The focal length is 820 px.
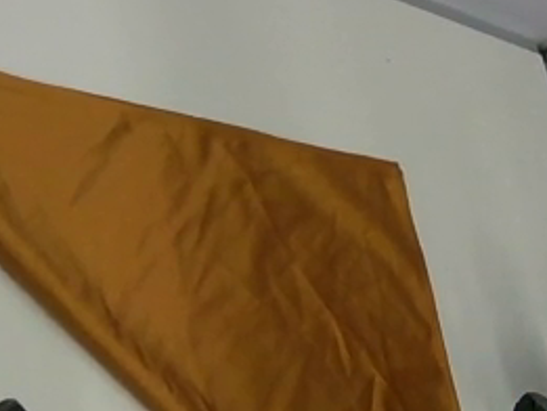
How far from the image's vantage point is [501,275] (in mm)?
744

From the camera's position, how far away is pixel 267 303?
54.9cm

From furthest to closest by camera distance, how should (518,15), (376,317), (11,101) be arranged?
(518,15), (376,317), (11,101)

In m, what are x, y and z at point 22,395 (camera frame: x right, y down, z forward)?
(-0.130, 0.098, 0.416)

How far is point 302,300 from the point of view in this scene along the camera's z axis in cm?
57.0

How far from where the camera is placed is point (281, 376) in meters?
0.530

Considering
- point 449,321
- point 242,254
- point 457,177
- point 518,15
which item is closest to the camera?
point 242,254

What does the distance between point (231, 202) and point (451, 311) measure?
223 millimetres

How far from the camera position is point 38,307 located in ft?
1.461

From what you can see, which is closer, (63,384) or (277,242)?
(63,384)

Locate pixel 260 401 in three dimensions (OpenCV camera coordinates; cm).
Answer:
(-0.8, 12.3, 51.0)

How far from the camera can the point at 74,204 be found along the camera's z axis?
0.483 m

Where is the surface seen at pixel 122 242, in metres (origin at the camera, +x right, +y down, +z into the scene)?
(-0.090, 0.023, 0.495)

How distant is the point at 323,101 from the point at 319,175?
0.076m

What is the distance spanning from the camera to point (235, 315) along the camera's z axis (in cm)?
52.6

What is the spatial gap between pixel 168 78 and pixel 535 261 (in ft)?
1.340

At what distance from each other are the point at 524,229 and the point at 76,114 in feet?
1.543

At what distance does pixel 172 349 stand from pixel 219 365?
33 mm

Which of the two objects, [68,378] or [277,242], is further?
[277,242]

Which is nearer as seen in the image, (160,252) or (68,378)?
(68,378)

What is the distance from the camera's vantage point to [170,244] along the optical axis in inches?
20.37

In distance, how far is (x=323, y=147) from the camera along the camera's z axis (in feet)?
2.156
